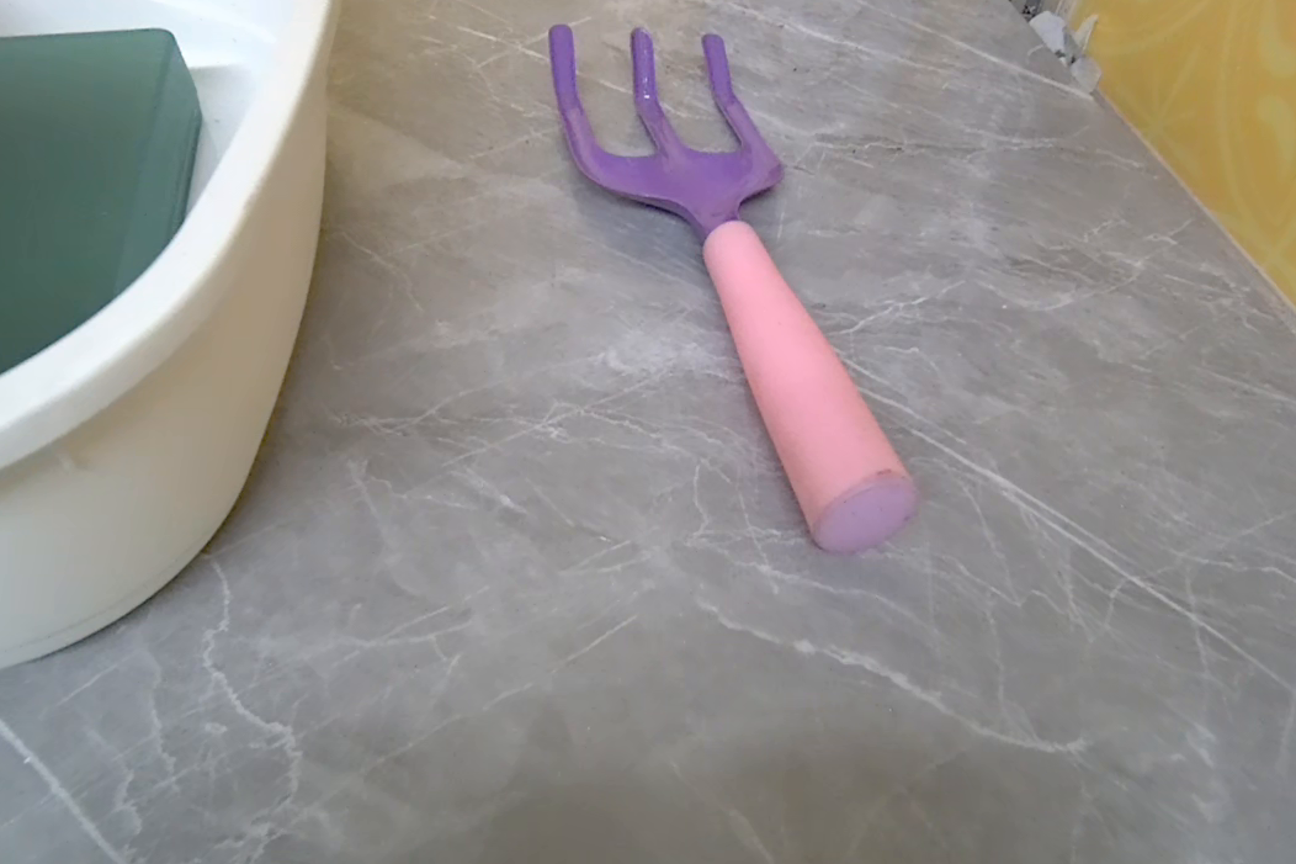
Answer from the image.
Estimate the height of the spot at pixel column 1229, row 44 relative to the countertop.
Its height is 1.5 centimeters.
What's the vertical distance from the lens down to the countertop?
It's 17.0 centimeters up.
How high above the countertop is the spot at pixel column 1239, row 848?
It's 0.0 centimeters up.
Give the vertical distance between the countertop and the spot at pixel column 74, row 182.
It's 2.9 centimeters up.
